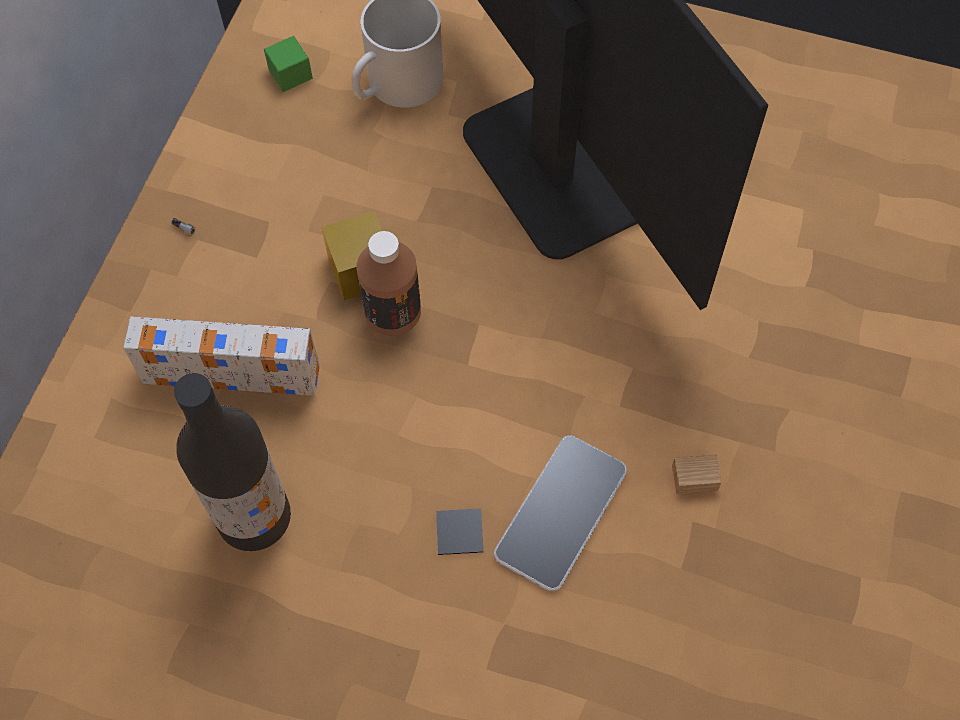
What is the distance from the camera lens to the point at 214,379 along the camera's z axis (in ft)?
4.478

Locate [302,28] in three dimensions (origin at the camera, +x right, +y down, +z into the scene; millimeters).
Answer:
(-219, -409, 1605)

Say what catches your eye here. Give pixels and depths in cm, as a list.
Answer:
- box (224, 355): 131.1 cm
- monitor (631, 125): 127.4 cm

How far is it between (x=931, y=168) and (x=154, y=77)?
3.405 ft

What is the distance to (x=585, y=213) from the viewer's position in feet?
4.822

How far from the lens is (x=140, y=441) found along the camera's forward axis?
136.1cm

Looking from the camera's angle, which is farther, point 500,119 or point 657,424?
point 500,119

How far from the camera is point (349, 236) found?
140.0 cm

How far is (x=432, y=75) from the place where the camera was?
59.89 inches

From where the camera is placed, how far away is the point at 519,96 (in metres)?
1.543

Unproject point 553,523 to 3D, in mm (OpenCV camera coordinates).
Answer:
(74, 164, 1308)

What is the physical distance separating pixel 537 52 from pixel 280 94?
37.1cm

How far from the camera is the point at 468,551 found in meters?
1.301

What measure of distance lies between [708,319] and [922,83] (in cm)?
42.5

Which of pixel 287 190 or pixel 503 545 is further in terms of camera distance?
pixel 287 190

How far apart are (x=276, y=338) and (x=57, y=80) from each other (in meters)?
0.502

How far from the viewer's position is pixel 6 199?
1.530 meters

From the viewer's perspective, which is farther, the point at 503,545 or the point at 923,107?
the point at 923,107
